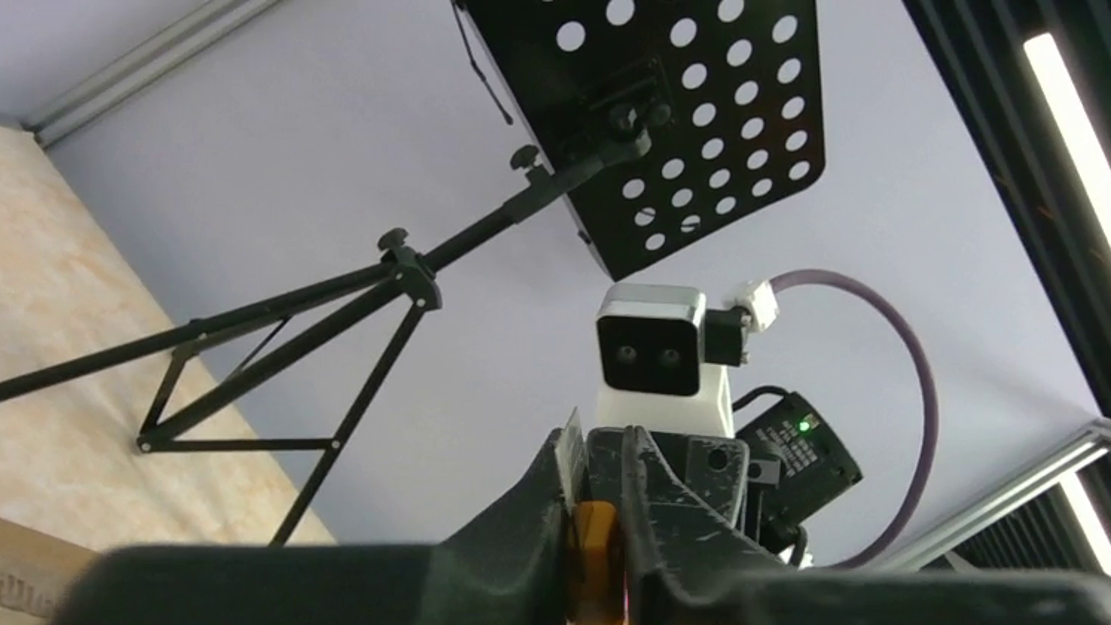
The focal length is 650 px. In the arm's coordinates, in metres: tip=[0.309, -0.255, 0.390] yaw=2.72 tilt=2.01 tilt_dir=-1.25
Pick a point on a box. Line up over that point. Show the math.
Box: at (23, 566)
Going straight down, the gripper lands: below the picture
Offset right in the picture ~ -0.083 m
Offset up in the picture ~ 0.129 m
Picture right, in the arm's axes = (cos(yaw), sin(yaw)) = (cos(2.72), sin(2.72)) = (-0.912, 0.409)
Picture up, in the arm's axes = (-sin(yaw), cos(yaw)) = (-0.409, -0.912)
Move = offset right * picture right + offset up * picture up = -0.083 * (-0.912, 0.409) + 0.129 * (-0.409, -0.912) = (0.023, -0.152) m
Target = tip + move = (0.309, -0.255) + (0.023, -0.152) = (0.332, -0.407) m
Distance to move = sqrt(0.023**2 + (-0.152)**2) = 0.154 m
Lined up before moving (within 0.02 m)? 0.154 >= 0.02, so no
